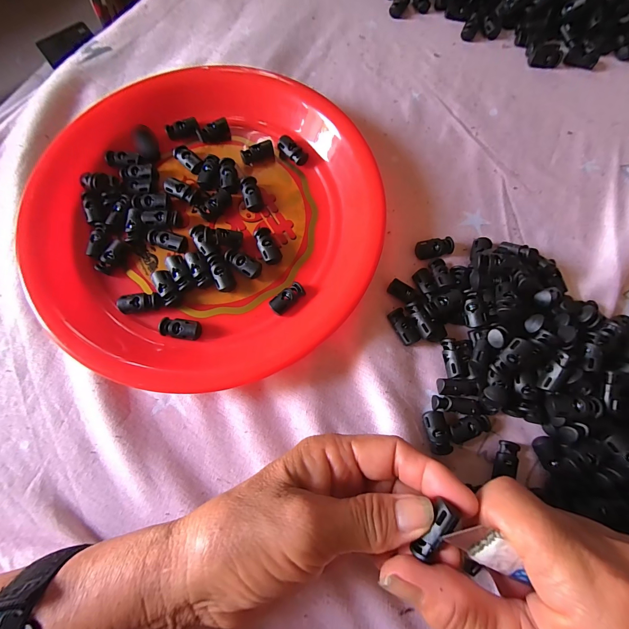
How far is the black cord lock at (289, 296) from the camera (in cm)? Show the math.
Edge pixels: (272, 310), (302, 285)
Real size ≈ 2.8 cm
Size in the image = √((302 − 272)² + (310 − 285)²) = 39 px
Focal length ≈ 310 px
Distance from the camera = focal length × real size ÷ size in the image = 310 × 2.8 ÷ 39 = 22.3 cm
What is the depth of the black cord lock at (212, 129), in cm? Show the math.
Edge pixels: (199, 138), (229, 128)
Real size ≈ 2.7 cm
Size in the image = √((229 − 199)² + (138 − 128)²) = 32 px
Distance from the camera = focal length × real size ÷ size in the image = 310 × 2.7 ÷ 32 = 26.2 cm
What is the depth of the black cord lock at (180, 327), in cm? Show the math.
Edge pixels: (158, 325), (201, 332)
Real size ≈ 3.1 cm
Size in the image = √((201 − 158)² + (332 − 325)²) = 44 px
Distance from the camera = focal length × real size ÷ size in the image = 310 × 3.1 ÷ 44 = 21.8 cm
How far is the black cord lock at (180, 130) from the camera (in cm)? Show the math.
Edge pixels: (167, 133), (199, 126)
Real size ≈ 2.8 cm
Size in the image = √((199 − 167)² + (133 − 126)²) = 33 px
Distance from the camera = focal length × real size ÷ size in the image = 310 × 2.8 ÷ 33 = 26.3 cm
